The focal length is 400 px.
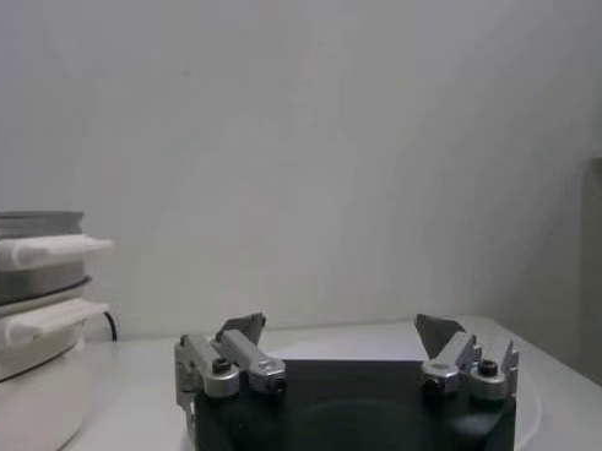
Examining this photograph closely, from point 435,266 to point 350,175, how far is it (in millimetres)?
227

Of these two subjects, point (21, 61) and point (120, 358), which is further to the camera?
point (21, 61)

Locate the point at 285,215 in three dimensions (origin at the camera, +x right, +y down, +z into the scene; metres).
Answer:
(-0.027, -0.018, 0.717)

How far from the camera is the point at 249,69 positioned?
0.703 m

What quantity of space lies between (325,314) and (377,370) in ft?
1.881

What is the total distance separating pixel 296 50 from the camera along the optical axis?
69.9 cm

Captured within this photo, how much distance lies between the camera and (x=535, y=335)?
0.726 metres

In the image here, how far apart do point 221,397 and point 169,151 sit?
0.638 meters

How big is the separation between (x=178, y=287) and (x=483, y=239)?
0.558m

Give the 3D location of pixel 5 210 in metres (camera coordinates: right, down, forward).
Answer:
(-0.523, -0.027, 0.736)

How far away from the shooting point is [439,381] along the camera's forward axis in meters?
0.141

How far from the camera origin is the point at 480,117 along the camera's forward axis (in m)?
0.702

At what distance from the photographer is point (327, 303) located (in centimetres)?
72.3

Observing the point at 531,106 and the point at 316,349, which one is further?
the point at 531,106

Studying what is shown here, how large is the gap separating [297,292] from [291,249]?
0.256 ft

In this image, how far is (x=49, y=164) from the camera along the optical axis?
72.7 centimetres

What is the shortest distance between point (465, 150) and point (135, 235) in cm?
60.7

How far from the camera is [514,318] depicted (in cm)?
72.3

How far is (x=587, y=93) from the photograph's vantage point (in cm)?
69.7

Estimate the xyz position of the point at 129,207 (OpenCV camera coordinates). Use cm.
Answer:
(-30.2, -3.1, 72.3)

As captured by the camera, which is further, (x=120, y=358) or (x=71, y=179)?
(x=71, y=179)
